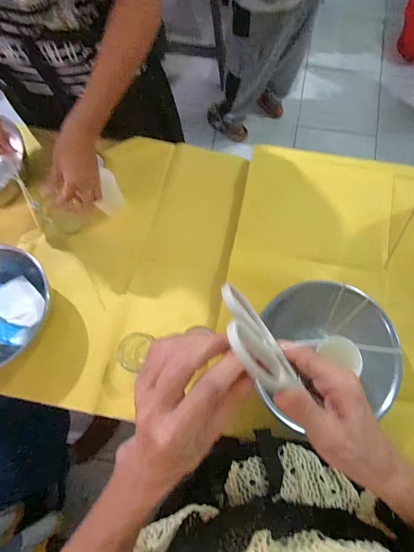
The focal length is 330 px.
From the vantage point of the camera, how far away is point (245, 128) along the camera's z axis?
4.918 ft

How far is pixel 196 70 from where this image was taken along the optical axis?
173.5cm

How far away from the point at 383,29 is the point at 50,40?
174.3cm

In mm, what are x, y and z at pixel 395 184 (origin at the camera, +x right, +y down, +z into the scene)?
(405, -196, 632)

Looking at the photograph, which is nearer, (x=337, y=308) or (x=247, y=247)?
(x=337, y=308)

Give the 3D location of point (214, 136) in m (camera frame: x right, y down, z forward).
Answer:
(0.059, -0.684, 1.585)

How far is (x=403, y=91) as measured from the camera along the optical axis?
1.434 m

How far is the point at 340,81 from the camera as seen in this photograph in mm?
1524

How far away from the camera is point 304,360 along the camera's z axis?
0.246 meters

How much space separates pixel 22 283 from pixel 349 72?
66.86 inches

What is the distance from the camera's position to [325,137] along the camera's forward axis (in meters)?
1.456

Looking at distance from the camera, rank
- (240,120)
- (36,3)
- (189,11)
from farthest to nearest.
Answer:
1. (189,11)
2. (240,120)
3. (36,3)

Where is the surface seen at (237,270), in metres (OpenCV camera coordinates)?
(0.069, -0.012, 0.637)

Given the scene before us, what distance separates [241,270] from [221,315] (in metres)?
0.098

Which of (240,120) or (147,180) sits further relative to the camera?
(240,120)

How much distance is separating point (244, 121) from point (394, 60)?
0.849m

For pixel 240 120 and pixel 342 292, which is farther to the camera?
pixel 240 120

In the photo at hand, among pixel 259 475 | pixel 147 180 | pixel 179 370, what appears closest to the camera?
pixel 179 370

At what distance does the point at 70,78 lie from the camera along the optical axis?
25.61 inches

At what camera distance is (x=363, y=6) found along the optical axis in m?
1.589

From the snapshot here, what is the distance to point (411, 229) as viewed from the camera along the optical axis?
0.610 meters

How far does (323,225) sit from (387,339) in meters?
0.242

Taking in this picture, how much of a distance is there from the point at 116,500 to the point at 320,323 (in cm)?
38.7
